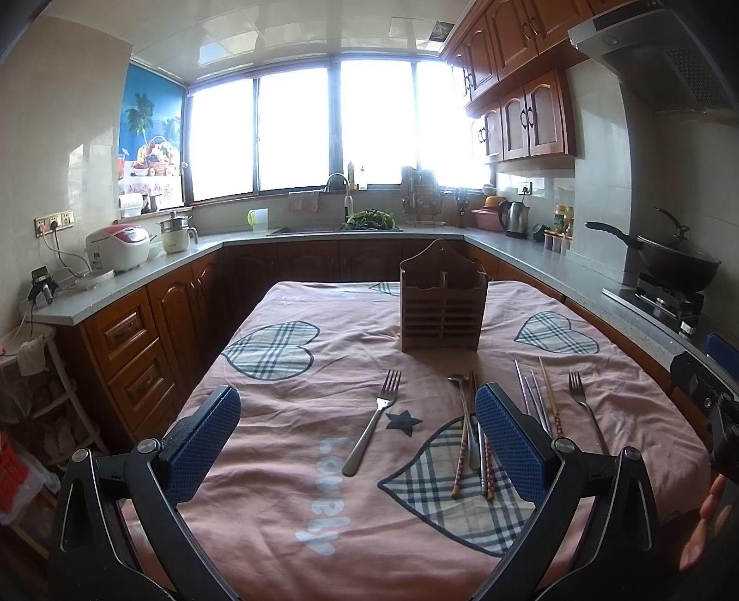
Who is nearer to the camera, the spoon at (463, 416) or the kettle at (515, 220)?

the spoon

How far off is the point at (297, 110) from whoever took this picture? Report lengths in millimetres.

1907 millimetres

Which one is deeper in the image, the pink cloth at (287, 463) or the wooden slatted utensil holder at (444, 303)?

the wooden slatted utensil holder

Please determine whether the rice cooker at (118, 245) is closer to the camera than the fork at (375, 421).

no

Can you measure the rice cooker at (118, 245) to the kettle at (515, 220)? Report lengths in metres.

2.069 metres

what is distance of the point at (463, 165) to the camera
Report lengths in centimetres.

200.1 centimetres

